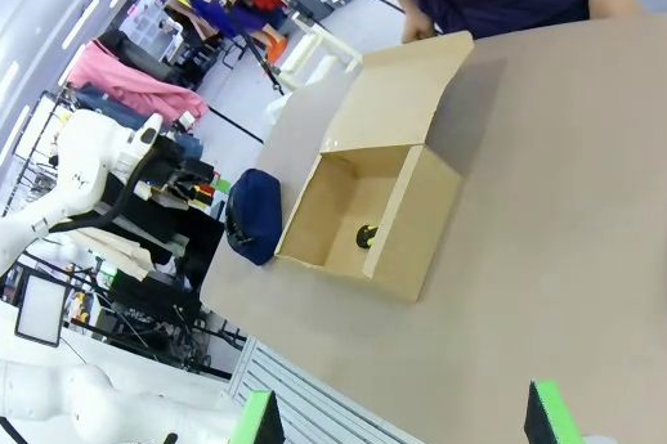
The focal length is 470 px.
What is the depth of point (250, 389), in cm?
101.8
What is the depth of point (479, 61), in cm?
68.5
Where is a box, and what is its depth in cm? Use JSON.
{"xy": [376, 175], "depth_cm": 75.2}
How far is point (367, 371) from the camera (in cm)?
60.3
